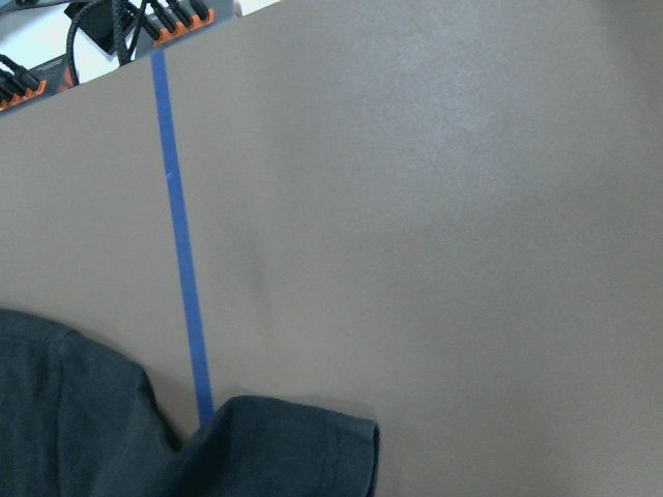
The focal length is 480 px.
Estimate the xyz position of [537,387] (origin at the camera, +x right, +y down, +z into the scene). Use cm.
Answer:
(9.6, 6.6, 22.4)

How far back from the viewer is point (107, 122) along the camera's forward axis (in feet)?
1.037

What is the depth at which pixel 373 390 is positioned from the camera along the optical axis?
24.5cm

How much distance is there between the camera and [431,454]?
0.763 ft

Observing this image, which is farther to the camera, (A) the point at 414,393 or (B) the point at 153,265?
(B) the point at 153,265

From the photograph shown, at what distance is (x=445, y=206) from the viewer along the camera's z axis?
0.816ft

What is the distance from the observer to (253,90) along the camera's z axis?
11.42 inches

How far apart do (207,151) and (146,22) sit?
167 mm

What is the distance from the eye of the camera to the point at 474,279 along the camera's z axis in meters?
0.239

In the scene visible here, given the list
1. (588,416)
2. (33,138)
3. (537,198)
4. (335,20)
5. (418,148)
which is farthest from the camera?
(33,138)

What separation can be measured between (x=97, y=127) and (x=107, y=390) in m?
0.169

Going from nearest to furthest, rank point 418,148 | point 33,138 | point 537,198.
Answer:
point 537,198, point 418,148, point 33,138

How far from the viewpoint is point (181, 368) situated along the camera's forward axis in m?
0.275

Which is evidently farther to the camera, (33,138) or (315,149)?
(33,138)

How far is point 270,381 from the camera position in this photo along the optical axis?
260mm

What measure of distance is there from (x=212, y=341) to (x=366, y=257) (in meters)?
0.100

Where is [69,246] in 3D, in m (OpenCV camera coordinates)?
(-0.170, 0.000, 0.309)

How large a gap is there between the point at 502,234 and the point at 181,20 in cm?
30.6

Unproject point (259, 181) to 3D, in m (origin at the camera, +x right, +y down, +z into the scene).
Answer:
(-0.043, -0.038, 0.280)

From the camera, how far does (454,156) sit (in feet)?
0.825

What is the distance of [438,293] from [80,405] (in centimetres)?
21.8

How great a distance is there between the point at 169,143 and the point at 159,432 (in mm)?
171

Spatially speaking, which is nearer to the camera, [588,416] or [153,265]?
[588,416]
